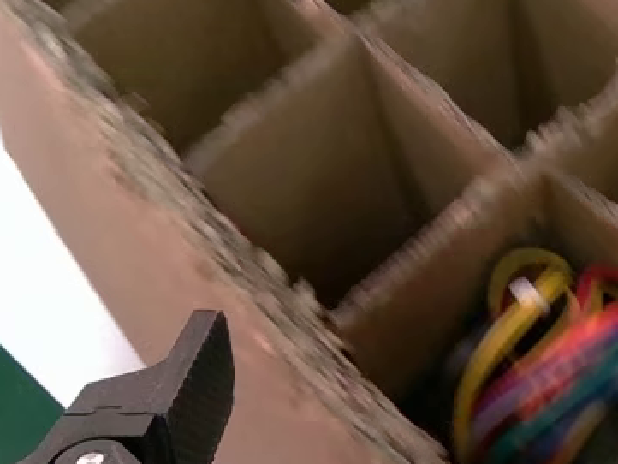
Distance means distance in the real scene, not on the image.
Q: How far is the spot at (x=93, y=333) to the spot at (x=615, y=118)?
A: approx. 39.6 cm
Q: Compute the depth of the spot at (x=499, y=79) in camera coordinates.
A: approx. 34.2 cm
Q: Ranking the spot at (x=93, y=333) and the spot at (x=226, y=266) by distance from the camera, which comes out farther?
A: the spot at (x=93, y=333)
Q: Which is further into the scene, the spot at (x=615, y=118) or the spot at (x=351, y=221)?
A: the spot at (x=351, y=221)
